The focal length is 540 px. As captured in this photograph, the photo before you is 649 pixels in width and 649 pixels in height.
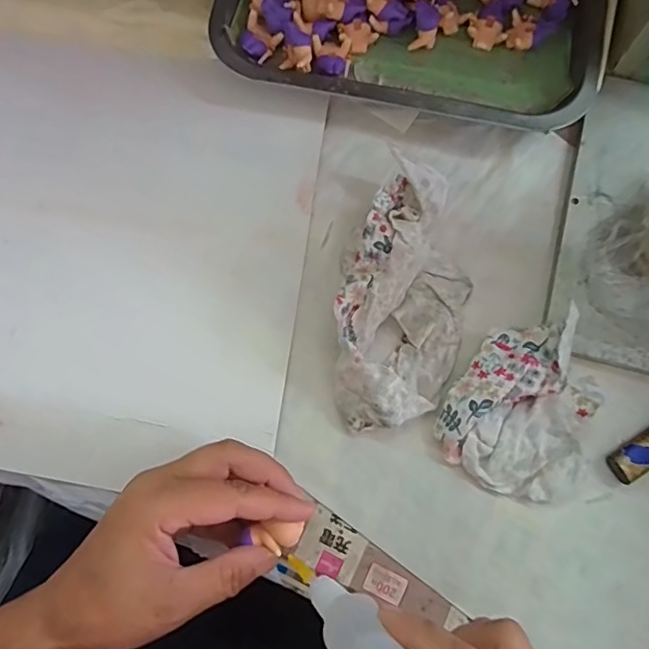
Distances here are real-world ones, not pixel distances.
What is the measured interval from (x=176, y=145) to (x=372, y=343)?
0.641 feet

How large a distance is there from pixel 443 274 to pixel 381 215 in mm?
58

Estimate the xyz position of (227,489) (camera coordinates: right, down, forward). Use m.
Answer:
(-0.050, 0.085, 0.280)

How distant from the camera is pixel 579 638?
1.024 feet

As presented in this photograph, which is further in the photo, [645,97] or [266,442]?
[645,97]

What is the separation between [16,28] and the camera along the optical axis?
39.6 cm

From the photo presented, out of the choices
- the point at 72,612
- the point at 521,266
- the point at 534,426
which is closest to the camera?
the point at 72,612

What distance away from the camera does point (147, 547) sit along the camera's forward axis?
0.264 meters

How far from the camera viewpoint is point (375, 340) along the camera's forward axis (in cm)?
35.5

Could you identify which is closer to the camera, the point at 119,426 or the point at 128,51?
the point at 119,426

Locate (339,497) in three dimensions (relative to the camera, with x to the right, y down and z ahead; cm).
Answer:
(0.9, 10.6, 33.5)

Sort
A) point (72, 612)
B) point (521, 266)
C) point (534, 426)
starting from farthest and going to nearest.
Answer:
1. point (521, 266)
2. point (534, 426)
3. point (72, 612)

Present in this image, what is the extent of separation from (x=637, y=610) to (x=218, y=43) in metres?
0.439

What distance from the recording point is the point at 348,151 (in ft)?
1.252

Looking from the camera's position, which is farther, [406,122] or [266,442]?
[406,122]

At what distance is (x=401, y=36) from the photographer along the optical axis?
1.258 feet

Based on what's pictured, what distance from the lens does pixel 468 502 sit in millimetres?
333

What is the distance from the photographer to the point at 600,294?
1.138 ft

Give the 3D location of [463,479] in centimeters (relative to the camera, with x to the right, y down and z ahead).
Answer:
(8.6, 9.6, 33.6)

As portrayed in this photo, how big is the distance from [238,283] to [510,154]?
0.689ft

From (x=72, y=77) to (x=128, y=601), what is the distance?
0.347 m

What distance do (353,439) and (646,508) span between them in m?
0.182

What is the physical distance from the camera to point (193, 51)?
1.282ft
